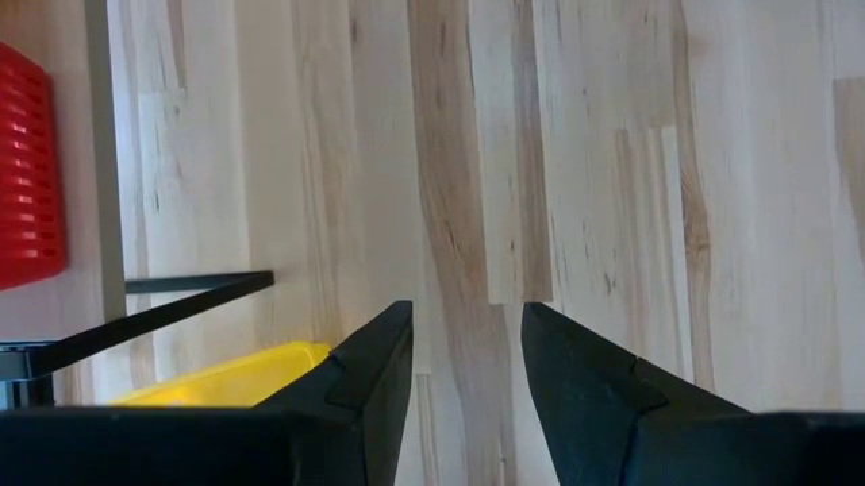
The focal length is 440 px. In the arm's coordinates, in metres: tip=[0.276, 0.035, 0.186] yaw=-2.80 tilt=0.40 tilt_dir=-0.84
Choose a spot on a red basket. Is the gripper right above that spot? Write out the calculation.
Red basket: at (31, 200)
Spot straight below the gripper: (497, 279)
Offset right in the picture ≈ -0.179 m
Offset up in the picture ≈ 0.040 m
Picture right, in the arm's axes = (cos(yaw), sin(yaw)) = (cos(-2.80), sin(-2.80)) = (-0.942, -0.335)
Picture up, in the arm's axes = (-sin(yaw), cos(yaw)) = (0.335, -0.942)
Move = offset right * picture right + offset up * picture up = -0.179 * (-0.942, -0.335) + 0.040 * (0.335, -0.942) = (0.182, 0.022) m
New position = tip + move = (0.276, 0.035) + (0.182, 0.022) = (0.458, 0.057) m
Length of the move = sqrt(0.182^2 + 0.022^2) = 0.183 m
Lined up (within 0.02 m)? 0.183 >= 0.02, so no
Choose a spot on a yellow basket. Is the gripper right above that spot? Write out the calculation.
Yellow basket: at (235, 384)
Spot straight below the gripper: (497, 279)
Offset right in the picture ≈ -0.199 m
Offset up in the picture ≈ -0.081 m
Picture right, in the arm's axes = (cos(yaw), sin(yaw)) = (cos(-2.80), sin(-2.80)) = (-0.942, -0.335)
Picture up, in the arm's axes = (-sin(yaw), cos(yaw)) = (0.335, -0.942)
Move = offset right * picture right + offset up * picture up = -0.199 * (-0.942, -0.335) + (-0.081) * (0.335, -0.942) = (0.160, 0.143) m
New position = tip + move = (0.276, 0.035) + (0.160, 0.143) = (0.436, 0.178) m
Length of the move = sqrt(0.160^2 + 0.143^2) = 0.215 m
Lined up (within 0.02 m)? 0.215 >= 0.02, so no
